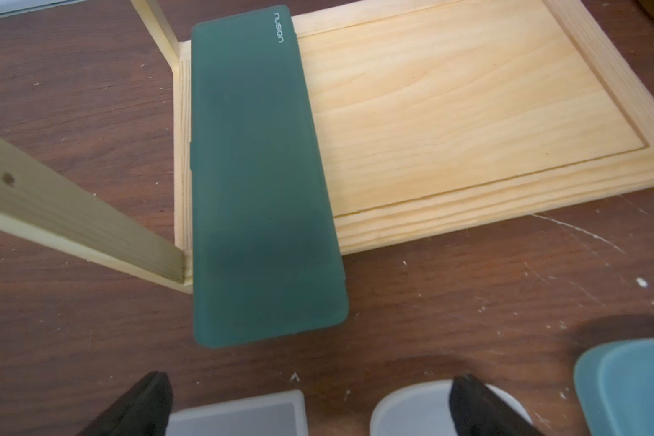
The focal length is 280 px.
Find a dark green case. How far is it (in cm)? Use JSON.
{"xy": [270, 289], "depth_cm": 13.1}
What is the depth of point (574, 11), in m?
0.205
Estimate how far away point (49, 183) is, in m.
0.086
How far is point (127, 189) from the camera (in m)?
0.210
